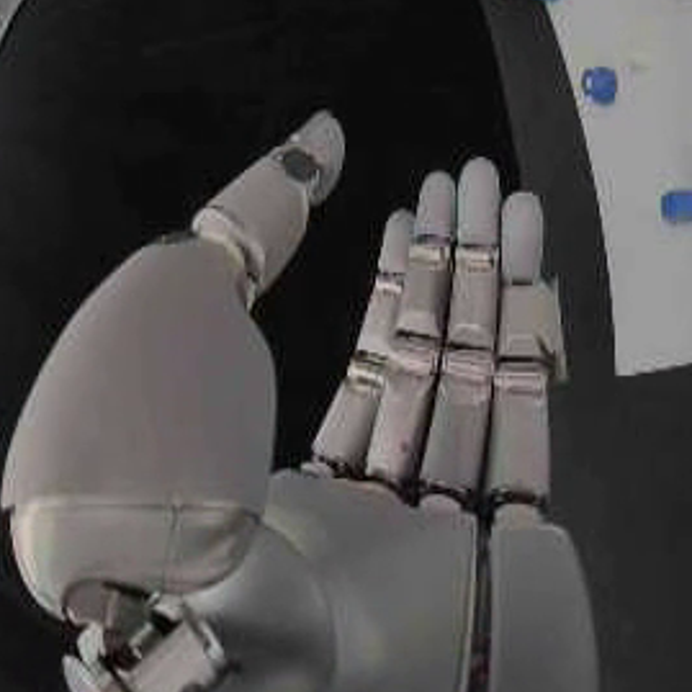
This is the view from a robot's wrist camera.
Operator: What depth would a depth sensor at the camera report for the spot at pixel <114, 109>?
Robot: Along the camera's viewing axis, the spot at pixel <114, 109> is 68 cm out.
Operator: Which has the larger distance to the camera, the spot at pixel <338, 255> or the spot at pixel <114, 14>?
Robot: Looking at the spot at pixel <338, 255> and the spot at pixel <114, 14>, the one further back is the spot at pixel <114, 14>.
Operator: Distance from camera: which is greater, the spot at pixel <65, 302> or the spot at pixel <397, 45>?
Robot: Measured from the camera, the farther of the spot at pixel <65, 302> and the spot at pixel <397, 45> is the spot at pixel <397, 45>.
